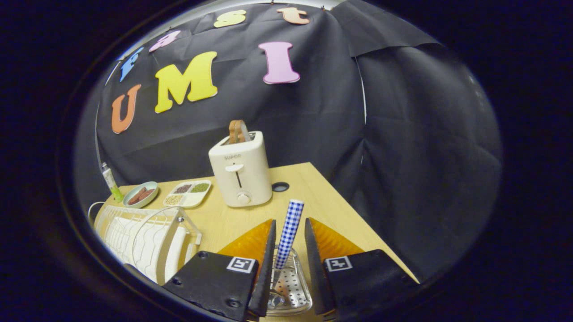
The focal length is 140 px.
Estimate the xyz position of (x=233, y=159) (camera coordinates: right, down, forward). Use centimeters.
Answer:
(-10.9, -1.1, 26.2)

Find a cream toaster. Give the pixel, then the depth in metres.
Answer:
(241,172), 0.271 metres

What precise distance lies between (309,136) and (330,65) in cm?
44.0

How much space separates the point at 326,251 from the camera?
0.267ft

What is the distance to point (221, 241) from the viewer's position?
224 mm

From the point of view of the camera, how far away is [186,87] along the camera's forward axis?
0.415 meters

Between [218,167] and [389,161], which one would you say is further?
[389,161]

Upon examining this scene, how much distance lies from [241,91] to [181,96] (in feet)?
0.949

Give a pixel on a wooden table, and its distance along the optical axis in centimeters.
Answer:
(313, 188), 40.5 centimeters

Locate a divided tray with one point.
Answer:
[188,192]

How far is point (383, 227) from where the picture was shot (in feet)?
1.954

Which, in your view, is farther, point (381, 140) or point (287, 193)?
point (381, 140)

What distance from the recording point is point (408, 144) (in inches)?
16.99

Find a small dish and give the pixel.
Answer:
(140, 195)

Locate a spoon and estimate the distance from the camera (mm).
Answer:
[288,235], 106 mm

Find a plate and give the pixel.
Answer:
(175, 255)

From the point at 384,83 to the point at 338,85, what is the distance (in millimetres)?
233

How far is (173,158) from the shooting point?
50.9 cm

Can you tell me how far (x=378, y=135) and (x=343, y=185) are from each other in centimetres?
37.6

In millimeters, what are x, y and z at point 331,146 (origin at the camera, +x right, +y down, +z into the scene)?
(195, -102, 674)

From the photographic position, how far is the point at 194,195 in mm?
368

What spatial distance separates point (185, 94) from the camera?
43.0cm
